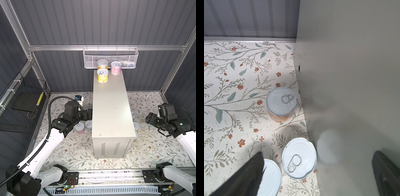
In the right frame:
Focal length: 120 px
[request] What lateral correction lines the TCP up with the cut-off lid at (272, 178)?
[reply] Left by 87 millimetres
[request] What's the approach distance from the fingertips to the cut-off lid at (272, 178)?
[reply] Around 73 millimetres
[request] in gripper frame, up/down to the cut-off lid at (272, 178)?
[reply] Down by 158 millimetres
